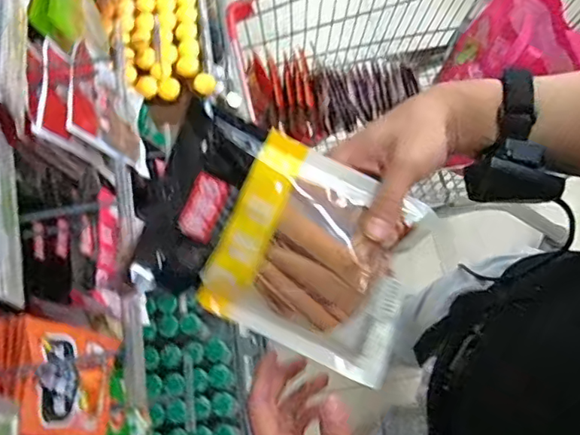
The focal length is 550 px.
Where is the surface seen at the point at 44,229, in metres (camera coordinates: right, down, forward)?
(-0.270, 0.014, 0.598)

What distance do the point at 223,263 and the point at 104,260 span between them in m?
0.305

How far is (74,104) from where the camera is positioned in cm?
65.8

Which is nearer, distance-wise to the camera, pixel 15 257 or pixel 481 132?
pixel 15 257

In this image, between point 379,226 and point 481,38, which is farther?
point 481,38

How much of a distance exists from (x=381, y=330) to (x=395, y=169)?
0.381 ft

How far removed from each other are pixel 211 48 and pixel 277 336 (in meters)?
1.131

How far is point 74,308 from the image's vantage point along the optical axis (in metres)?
0.629

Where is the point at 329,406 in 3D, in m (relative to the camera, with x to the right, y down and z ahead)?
(0.027, 0.131, 0.384)

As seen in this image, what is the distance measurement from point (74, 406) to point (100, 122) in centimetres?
34.2

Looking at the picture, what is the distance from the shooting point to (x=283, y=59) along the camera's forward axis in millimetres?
1100

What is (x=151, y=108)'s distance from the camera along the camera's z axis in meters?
1.198

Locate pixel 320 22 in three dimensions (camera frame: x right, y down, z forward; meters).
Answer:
(0.061, -0.383, 1.082)

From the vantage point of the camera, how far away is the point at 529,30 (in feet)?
3.205

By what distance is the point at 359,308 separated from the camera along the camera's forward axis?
15.41 inches

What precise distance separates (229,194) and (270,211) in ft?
0.109

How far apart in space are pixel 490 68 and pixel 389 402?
2.515 feet

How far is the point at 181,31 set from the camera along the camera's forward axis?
125.4 centimetres

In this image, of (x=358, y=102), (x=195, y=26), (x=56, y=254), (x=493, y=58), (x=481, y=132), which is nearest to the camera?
(x=481, y=132)

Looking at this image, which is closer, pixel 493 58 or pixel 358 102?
pixel 493 58

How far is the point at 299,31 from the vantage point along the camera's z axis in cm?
107.2

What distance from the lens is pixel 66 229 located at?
0.606m

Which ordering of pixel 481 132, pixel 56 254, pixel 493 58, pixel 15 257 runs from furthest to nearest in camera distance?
1. pixel 493 58
2. pixel 56 254
3. pixel 481 132
4. pixel 15 257
